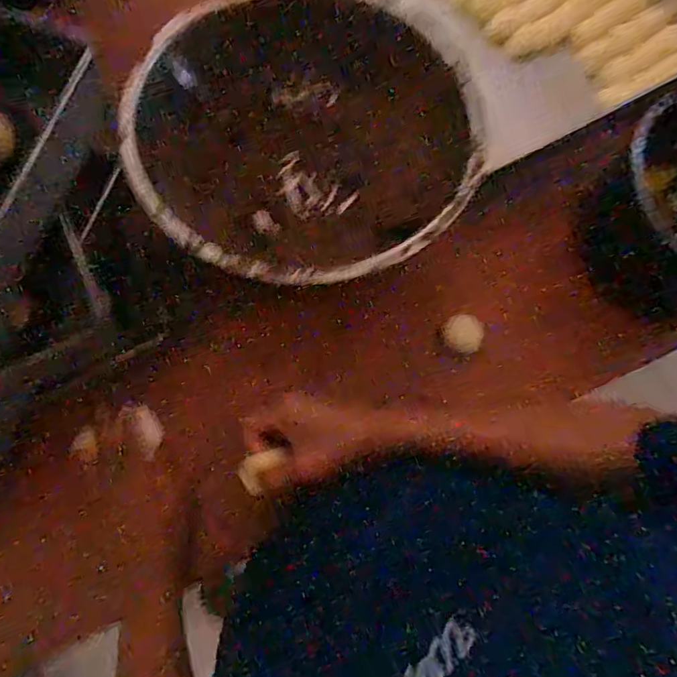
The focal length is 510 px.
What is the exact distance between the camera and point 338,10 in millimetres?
575

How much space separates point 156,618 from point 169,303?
0.275m

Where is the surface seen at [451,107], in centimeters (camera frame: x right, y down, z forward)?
(12.3, -25.3, 57.1)

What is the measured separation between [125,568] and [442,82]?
565 millimetres

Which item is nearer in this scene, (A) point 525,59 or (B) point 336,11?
(B) point 336,11

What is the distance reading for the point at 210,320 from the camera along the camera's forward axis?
517 mm

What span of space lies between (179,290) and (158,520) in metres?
0.217

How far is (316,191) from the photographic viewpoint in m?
0.642

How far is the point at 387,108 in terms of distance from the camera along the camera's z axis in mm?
606

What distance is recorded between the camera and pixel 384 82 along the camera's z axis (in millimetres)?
597

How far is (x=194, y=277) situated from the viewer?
1.681 feet

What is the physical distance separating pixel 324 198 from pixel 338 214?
2.7 centimetres

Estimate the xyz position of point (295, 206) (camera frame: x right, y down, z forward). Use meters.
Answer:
(-0.054, -0.167, 0.641)

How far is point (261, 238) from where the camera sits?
0.614 meters

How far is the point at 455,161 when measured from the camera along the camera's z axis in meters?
0.585

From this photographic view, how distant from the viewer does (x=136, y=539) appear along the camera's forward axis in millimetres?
415

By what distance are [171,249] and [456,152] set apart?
0.330 meters

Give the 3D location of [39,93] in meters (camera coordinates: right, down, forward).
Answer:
(-0.263, -0.217, 0.421)

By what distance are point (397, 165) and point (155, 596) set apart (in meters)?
0.515
